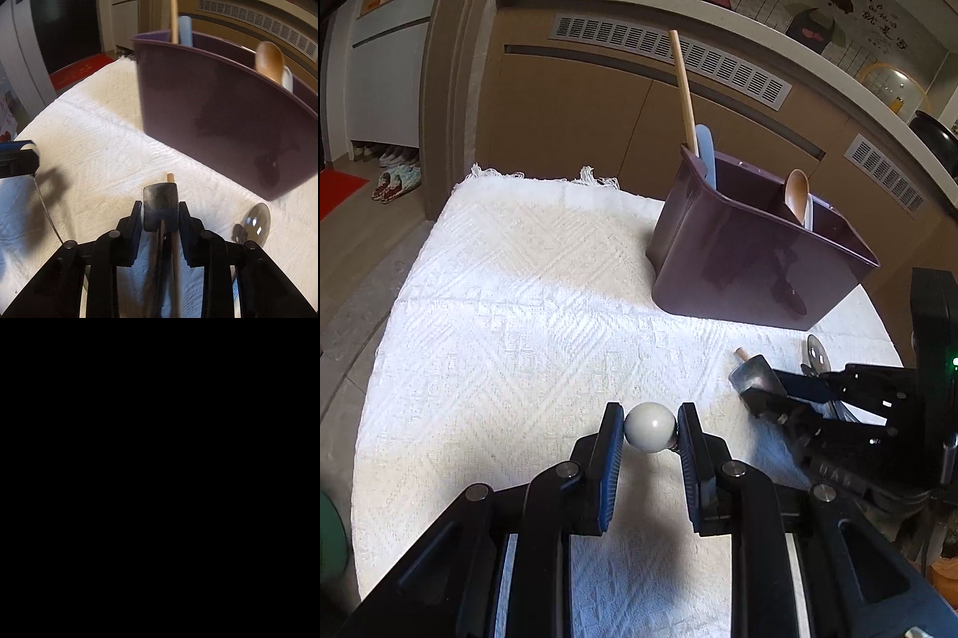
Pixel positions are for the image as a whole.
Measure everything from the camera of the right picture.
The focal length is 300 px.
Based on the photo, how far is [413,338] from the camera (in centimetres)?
15.8

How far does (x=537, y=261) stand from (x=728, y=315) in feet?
0.53

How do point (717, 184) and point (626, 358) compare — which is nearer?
point (626, 358)

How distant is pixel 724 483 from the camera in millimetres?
72

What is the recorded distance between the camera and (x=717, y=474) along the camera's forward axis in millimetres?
75

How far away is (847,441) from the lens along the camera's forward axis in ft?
0.41

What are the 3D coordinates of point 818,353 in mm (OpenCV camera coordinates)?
(171, 31, 251)

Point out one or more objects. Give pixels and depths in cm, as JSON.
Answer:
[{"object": "purple caddy", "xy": [751, 265], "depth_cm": 19.7}, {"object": "white cloth", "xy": [516, 314], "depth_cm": 19.4}, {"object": "white ball-ended utensil", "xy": [650, 427], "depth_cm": 10.8}]

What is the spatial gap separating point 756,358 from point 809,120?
0.66m

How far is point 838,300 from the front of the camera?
0.796 ft

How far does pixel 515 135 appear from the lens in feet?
2.40

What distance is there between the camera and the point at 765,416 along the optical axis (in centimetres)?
18.5

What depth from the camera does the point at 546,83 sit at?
59.9 centimetres

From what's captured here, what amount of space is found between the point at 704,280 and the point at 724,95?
61.1 cm

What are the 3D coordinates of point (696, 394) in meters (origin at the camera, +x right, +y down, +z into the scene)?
(0.039, 0.051, 0.199)

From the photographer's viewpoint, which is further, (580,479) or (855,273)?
(855,273)

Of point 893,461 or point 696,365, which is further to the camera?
point 696,365

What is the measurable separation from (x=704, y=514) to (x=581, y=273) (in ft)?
0.66
